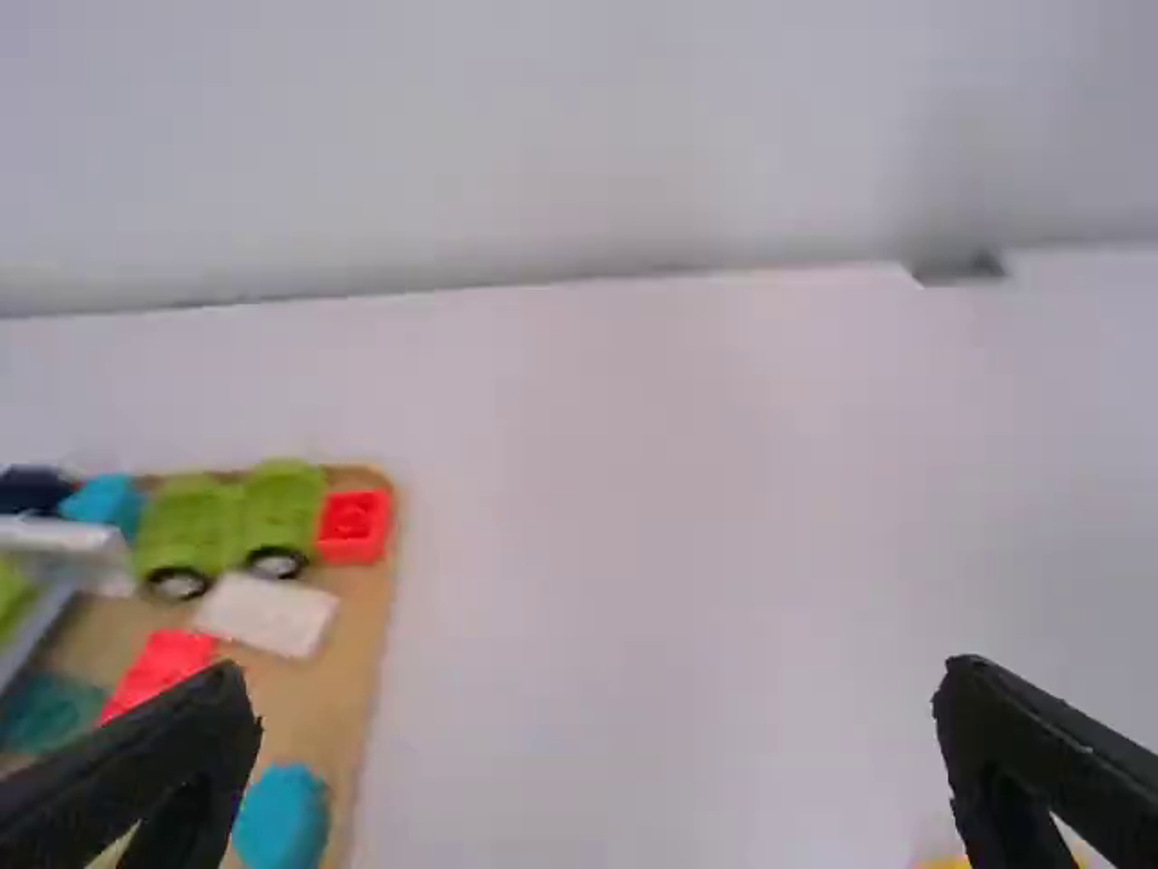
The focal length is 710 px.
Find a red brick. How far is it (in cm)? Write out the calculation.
Location: (357, 525)
Edges: (319, 525), (391, 525)
Apparent size = 391 − 319 = 72 px
Physical size ≈ 3.7 cm
Distance = focal length × physical size / apparent size = 710 × 3.7 / 72 = 36.5 cm
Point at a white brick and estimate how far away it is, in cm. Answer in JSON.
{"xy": [265, 618], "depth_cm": 33.9}
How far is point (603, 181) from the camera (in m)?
0.481
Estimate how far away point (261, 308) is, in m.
0.521
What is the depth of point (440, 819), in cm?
29.1
